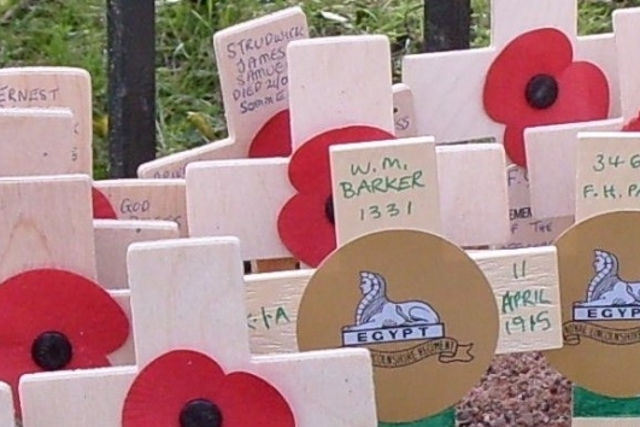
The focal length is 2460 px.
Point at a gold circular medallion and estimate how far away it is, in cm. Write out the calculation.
Location: (405, 319)
Edges: (323, 263), (482, 374)
Size in pixels = √((482 − 323)² + (374 − 263)²) = 194 px
Physical size ≈ 4.3 cm
Distance from the camera = focal length × physical size / size in pixels = 2460 × 4.3 / 194 = 54.5 cm
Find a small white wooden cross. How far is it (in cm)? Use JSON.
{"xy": [511, 300], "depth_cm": 54.8}
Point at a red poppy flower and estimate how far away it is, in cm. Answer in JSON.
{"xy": [207, 425], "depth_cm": 51.6}
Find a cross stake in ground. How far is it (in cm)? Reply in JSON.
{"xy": [432, 300], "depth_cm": 53.9}
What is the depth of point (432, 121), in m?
0.666
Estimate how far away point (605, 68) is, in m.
0.682
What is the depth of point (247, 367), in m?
0.516
